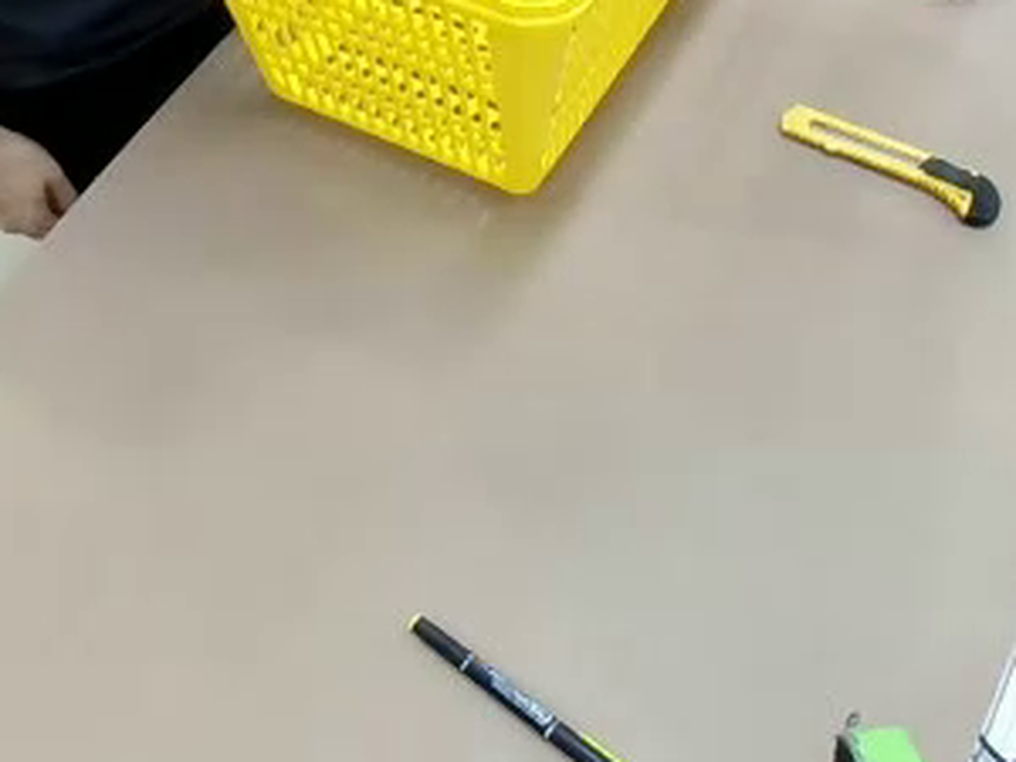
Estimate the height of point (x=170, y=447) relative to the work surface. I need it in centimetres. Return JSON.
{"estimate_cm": 0.0}
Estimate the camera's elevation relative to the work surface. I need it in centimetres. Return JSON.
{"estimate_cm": 57.0}
